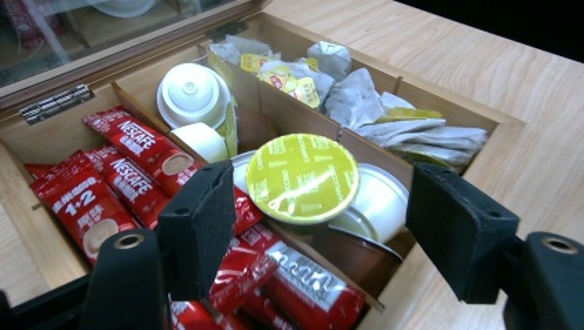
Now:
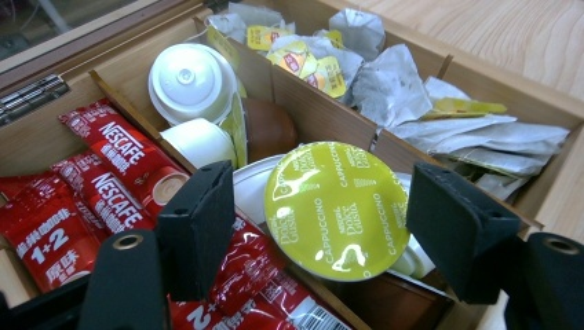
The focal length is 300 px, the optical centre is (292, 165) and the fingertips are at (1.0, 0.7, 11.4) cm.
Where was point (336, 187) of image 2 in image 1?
[299, 162]
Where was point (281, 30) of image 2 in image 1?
[269, 58]
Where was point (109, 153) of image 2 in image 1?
[126, 142]
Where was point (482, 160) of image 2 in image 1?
[421, 151]
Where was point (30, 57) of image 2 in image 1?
[69, 69]
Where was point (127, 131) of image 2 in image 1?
[141, 126]
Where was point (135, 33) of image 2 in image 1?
[151, 55]
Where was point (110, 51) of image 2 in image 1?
[130, 67]
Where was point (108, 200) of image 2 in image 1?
[124, 176]
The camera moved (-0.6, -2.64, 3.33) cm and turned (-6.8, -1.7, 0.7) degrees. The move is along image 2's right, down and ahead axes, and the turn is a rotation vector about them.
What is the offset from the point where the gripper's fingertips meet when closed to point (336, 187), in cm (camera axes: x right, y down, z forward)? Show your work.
Match in image 1: (299, 162)
Lens distortion: small
With the camera's turn undone = (299, 162) rotated by (6.8, 1.7, -0.7) degrees = (308, 126)
Parallax in y = 126 - 187 = -61 px
Pixels from centre = 126 - 165 = -39 px
Depth = (focal length × move down - pixels from centre × move ahead) / parallax = (300 × (-2.64) - (-39) × 3.33) / (-61) = (-792 - (-129.87)) / (-61) = -662.13 / (-61) = 10.9 cm
Right of the camera = (x - centre x) × depth / focal length = (336 - 292) × 10.9 / 300 = 1.6 cm
Down from the camera = (y - centre y) × depth / focal length = (187 - 165) × 10.9 / 300 = 0.8 cm
Offset = (right, down, depth) - fingertips = (1.6, 0.8, 10.9) - (1.0, 0.7, 11.4) = (0.6, 0.1, -0.5) cm
If I closed now, would that point be between the fingertips? yes
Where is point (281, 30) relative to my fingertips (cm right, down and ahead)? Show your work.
Match in image 1: (269, 58)
Lens distortion: small
With the camera's turn undone = (269, 58) rotated by (6.8, 1.7, -0.7) degrees = (275, 16)
Parallax in y = 16 - 30 = -14 px
Pixels from centre = 16 - 165 = -149 px
Depth = (focal length × move down - pixels from centre × move ahead) / parallax = (300 × (-2.64) - (-149) × 3.33) / (-14) = (-792 - (-496.17)) / (-14) = -295.83 / (-14) = 21.1 cm
Right of the camera = (x - centre x) × depth / focal length = (281 - 292) × 21.1 / 300 = -0.8 cm
Down from the camera = (y - centre y) × depth / focal length = (30 - 165) × 21.1 / 300 = -9.5 cm
Offset = (right, down, depth) - fingertips = (-0.8, -9.5, 21.1) - (1.0, 0.7, 11.4) = (-1.8, -10.2, 9.7) cm
If I closed now, would that point be between the fingertips? no
